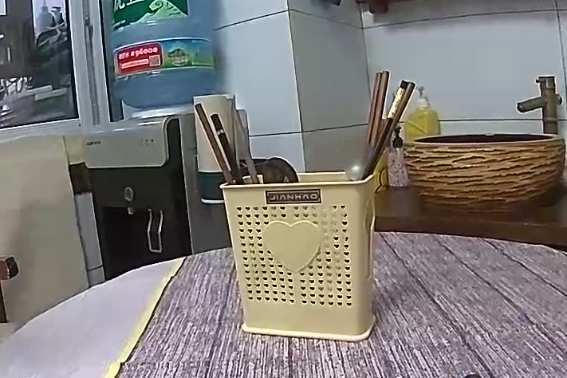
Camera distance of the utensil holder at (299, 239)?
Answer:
around 0.452 m
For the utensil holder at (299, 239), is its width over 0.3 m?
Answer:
nope
